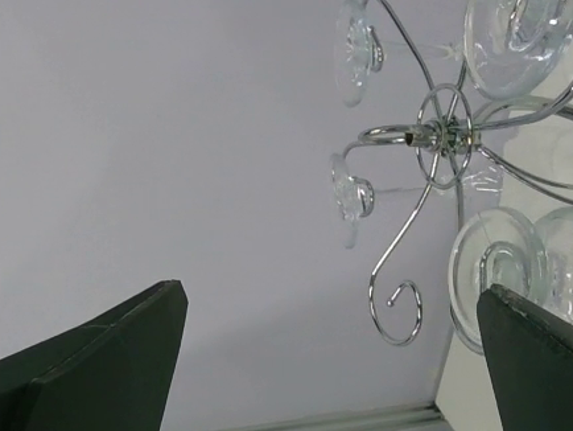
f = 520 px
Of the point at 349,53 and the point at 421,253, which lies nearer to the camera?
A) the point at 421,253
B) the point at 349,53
B
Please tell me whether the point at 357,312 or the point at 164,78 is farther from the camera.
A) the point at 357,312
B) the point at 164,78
A
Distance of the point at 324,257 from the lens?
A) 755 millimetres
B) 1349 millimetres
A
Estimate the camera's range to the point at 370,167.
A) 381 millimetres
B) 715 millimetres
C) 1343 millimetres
B
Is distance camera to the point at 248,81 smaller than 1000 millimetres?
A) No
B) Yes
B
